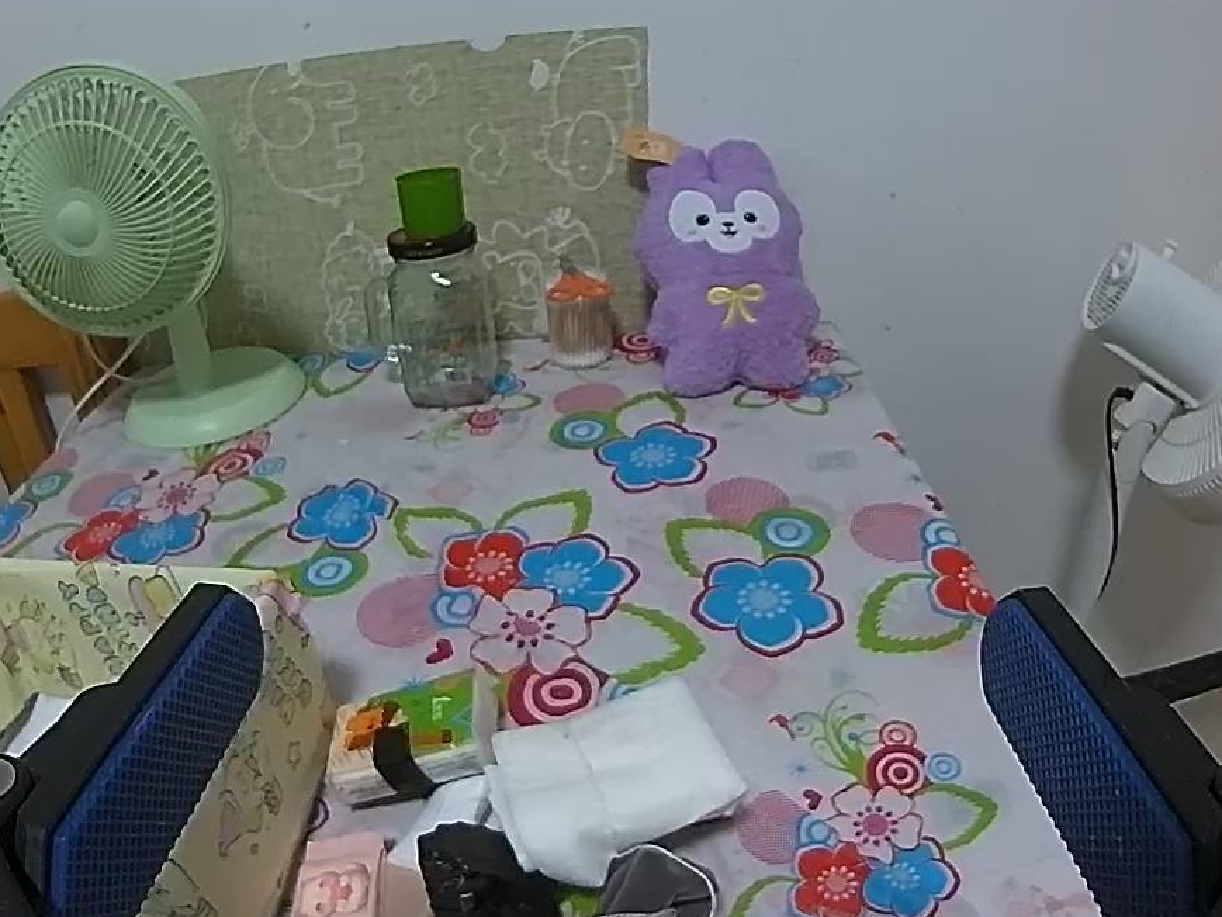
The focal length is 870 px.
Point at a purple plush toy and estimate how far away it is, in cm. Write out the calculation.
Position in the image: (716, 236)
Edges: (654, 283), (798, 258)
Size in pixels = √((798 − 654)² + (283 − 258)²) = 146 px
Real size ≈ 12.2 cm
Depth = focal length × real size / size in pixels = 870 × 12.2 / 146 = 72.7 cm
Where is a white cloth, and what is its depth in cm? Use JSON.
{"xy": [599, 782], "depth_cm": 29.3}
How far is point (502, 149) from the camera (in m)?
0.773
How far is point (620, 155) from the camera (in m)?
0.779
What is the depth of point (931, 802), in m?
0.320
